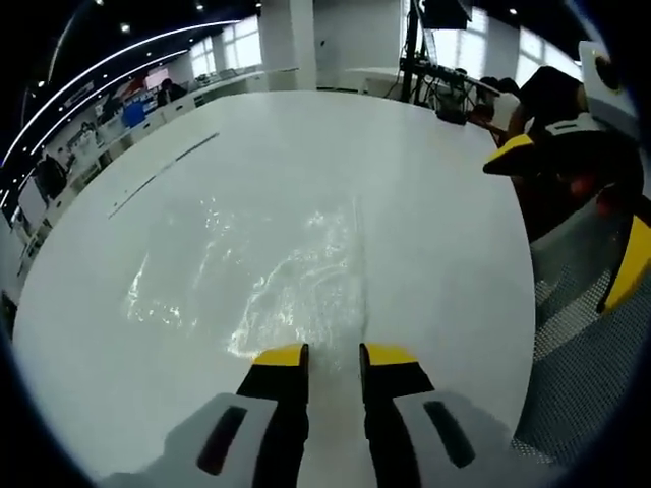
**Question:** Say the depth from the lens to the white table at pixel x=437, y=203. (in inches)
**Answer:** 8.7

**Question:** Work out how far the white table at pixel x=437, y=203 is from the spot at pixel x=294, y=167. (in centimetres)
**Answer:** 18.7

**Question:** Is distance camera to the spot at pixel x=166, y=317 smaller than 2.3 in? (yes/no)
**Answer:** no

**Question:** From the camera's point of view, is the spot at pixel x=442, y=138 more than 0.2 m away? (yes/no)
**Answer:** yes

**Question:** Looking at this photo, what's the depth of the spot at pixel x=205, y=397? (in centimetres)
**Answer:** 10.0

